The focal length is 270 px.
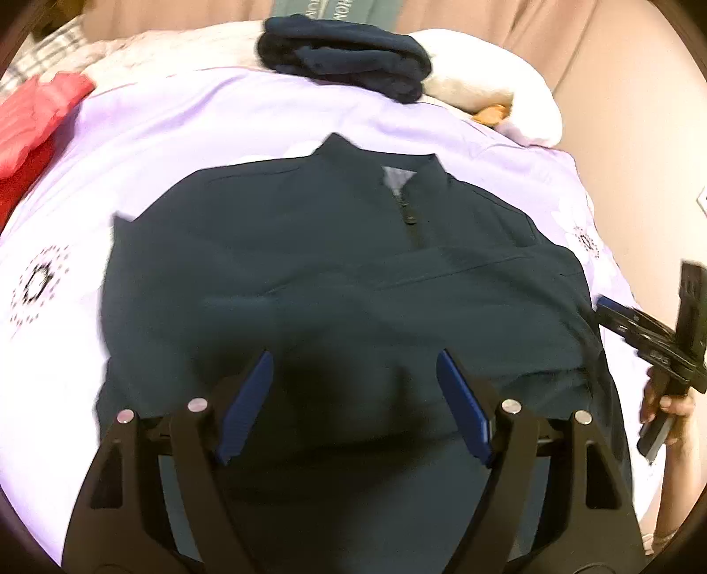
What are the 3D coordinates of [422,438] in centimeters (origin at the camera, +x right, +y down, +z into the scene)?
(4.1, 9.3, 13.8)

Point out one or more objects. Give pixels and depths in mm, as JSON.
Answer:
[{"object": "dark navy zip-collar jacket", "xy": [336, 283], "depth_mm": 200}]

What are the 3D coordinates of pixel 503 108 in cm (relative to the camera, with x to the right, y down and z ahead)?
(33.9, -39.3, 45.3)

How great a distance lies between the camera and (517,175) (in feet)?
1.503

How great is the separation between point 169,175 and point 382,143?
295 mm

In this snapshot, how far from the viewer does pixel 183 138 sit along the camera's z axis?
27.0 centimetres

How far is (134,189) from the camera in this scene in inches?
8.30

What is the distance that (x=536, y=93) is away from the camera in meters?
0.410

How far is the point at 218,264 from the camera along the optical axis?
0.175 m

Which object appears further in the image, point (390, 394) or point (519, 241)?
point (519, 241)

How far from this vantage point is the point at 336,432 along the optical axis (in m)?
0.130

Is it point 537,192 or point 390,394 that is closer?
point 390,394

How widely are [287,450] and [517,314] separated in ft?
0.730

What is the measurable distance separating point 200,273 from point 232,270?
2.3 centimetres

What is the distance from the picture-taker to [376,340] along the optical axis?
0.178 metres

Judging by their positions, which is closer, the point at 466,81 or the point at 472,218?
the point at 472,218

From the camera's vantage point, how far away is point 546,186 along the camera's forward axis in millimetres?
482

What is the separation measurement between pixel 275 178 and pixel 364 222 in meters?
0.097
